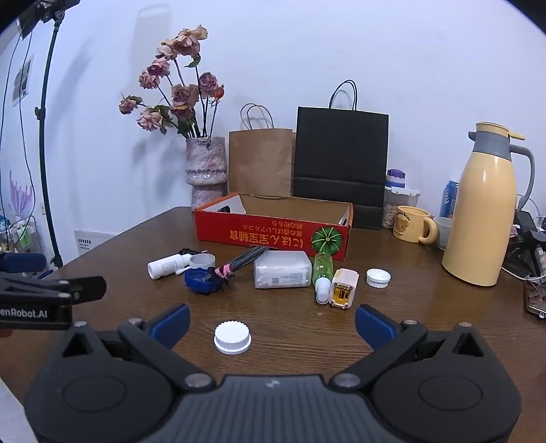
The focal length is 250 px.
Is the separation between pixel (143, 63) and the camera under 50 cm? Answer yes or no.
No
